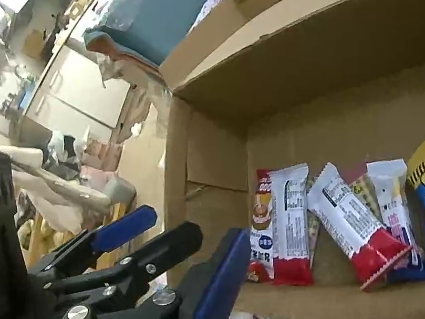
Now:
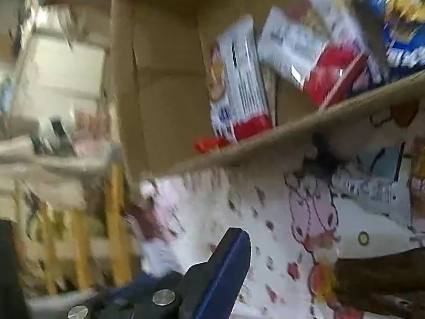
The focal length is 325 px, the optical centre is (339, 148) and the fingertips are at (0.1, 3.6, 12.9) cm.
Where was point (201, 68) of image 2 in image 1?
[245, 185]
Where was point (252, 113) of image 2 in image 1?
[295, 257]
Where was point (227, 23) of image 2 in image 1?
[280, 158]
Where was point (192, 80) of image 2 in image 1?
[235, 196]
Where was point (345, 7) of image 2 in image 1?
[399, 195]
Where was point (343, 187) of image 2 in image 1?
out of view
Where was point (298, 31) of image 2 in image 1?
[352, 203]
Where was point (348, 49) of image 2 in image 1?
[395, 235]
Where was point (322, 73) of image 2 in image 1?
[370, 253]
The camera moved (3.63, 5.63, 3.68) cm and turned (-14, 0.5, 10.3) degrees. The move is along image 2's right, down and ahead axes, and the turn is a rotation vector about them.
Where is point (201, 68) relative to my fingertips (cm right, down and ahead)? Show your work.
In image 1: (245, 185)
Lens distortion: too large to triangulate
Depth by eye ≈ 29.8 cm
Right of the camera ≈ -13.8 cm
Down from the camera ≈ -8.1 cm
Offset = (right, down, depth) − fingertips = (-13.8, -8.1, 29.8) − (0.1, 3.6, 12.9) = (-13.9, -11.7, 16.9) cm
Between the fingers? no
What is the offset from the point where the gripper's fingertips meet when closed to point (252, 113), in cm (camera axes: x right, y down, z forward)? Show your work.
In image 1: (295, 257)
Lens distortion: too large to triangulate
Depth by eye ≈ 23.5 cm
Right of the camera ≈ -6.5 cm
Down from the camera ≈ -2.7 cm
Offset = (right, down, depth) − fingertips = (-6.5, -2.7, 23.5) − (0.1, 3.6, 12.9) = (-6.6, -6.3, 10.6) cm
Between the fingers? no
